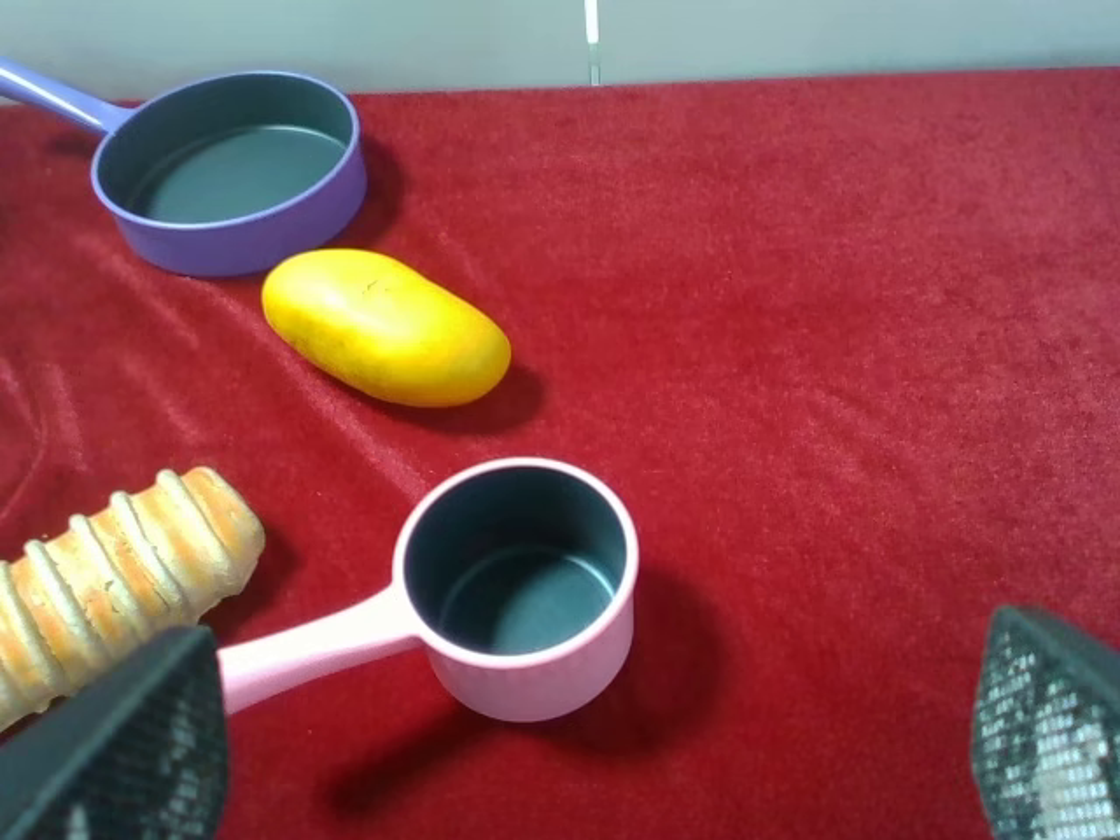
If the smooth yellow-orange mango were pushed sideways toward the image's nearest edge, would it go right or left?
Answer: left
Rotate this image 180 degrees: would the smooth yellow-orange mango then appear higher than the pink saucepan?
Answer: no
To centre the smooth yellow-orange mango, which direction would be productive to pan, right or left?
Answer: left
Suppose you tipped the photo onto its side so its top edge faced right. Which of the smooth yellow-orange mango or the pink saucepan would sit nearer the right edge?
Answer: the smooth yellow-orange mango
